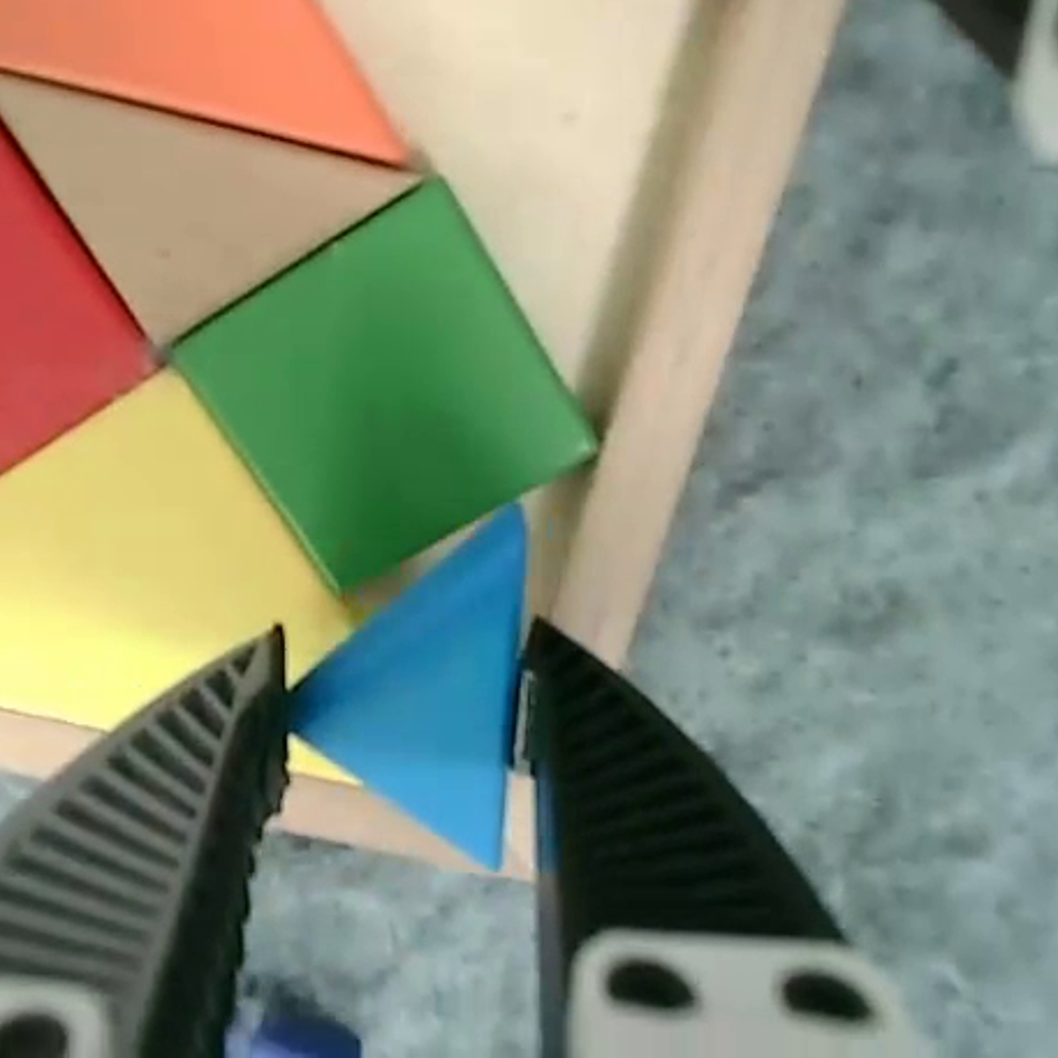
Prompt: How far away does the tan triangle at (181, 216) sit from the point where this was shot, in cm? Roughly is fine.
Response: ~11 cm

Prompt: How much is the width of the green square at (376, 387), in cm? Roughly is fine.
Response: ~4 cm

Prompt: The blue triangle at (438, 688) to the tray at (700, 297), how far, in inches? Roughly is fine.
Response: ~2 in

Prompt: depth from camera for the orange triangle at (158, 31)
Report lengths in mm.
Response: ~105 mm

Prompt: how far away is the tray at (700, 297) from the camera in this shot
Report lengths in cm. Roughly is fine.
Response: ~11 cm

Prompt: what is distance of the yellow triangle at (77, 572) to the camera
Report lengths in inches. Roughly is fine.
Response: ~5 in

